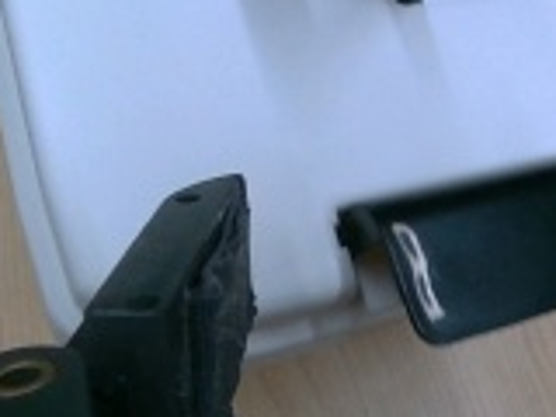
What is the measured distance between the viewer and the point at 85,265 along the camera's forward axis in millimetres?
137

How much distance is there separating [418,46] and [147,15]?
0.06 m

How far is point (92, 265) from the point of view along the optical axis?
13.7 cm

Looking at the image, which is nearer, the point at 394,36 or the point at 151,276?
the point at 151,276

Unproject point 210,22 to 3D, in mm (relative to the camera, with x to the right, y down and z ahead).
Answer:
(-14, -39, 159)

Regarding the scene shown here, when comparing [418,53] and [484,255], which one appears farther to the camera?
[418,53]

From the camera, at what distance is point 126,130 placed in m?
0.15

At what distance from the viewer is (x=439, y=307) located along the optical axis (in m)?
0.13

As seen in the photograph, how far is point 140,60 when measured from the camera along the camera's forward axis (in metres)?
0.15

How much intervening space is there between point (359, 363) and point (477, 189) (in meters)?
0.16

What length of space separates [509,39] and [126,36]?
0.09 m

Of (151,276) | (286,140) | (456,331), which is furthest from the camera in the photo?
(286,140)

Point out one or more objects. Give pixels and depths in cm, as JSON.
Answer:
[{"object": "white lid", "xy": [210, 5], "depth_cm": 16.0}]

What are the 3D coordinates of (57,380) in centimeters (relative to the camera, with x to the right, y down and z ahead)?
(-1.8, 1.4, 6.7)

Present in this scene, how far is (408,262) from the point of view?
0.13 metres

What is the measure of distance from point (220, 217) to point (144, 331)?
23 mm

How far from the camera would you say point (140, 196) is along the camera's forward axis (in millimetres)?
145

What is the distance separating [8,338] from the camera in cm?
26.9
